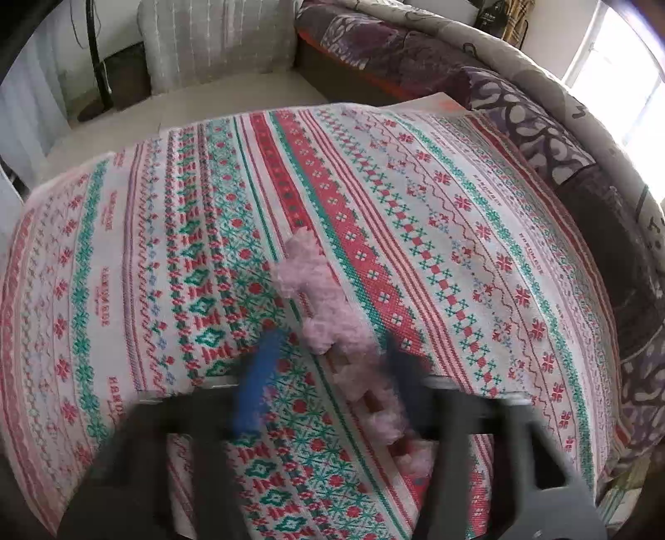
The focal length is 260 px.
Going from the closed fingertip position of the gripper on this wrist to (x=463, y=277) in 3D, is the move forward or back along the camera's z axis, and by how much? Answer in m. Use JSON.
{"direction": "forward", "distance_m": 0.025}

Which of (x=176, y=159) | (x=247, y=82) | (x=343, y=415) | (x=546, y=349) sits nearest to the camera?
(x=343, y=415)

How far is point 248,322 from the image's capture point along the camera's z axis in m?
0.123

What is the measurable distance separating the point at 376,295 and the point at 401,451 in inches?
3.45

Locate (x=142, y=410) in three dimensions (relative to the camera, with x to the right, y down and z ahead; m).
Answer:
(-0.061, 0.044, 0.056)

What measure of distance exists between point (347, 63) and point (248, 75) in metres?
0.573

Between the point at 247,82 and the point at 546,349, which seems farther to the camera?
the point at 247,82

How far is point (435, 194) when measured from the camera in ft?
0.602

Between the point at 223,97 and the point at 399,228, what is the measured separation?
936 mm

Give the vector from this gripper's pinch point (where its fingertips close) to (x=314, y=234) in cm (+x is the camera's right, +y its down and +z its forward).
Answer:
(-1.2, -5.9, 2.4)

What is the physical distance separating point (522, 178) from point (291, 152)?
28.2cm

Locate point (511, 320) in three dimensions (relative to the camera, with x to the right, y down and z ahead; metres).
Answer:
(0.123, 0.033, 0.143)

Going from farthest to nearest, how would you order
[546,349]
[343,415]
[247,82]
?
[247,82] > [546,349] > [343,415]

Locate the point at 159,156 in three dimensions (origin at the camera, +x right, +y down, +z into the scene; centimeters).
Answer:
(-14.7, -9.8, 16.4)

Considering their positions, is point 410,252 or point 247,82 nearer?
point 410,252

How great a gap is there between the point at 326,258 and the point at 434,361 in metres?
0.085

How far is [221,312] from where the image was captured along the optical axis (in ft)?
0.402

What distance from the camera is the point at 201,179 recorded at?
0.160 m

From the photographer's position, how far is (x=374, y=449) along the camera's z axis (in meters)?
0.104

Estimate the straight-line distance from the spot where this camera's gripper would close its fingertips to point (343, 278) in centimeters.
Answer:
3.6

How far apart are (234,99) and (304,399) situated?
975mm

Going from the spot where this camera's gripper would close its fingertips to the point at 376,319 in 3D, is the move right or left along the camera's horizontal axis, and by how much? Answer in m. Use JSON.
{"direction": "right", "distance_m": 0.022}

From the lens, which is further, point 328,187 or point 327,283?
point 328,187

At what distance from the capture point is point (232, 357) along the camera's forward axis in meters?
0.114

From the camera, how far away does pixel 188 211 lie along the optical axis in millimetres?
147

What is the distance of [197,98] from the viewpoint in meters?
0.703

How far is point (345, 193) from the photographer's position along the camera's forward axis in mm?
173
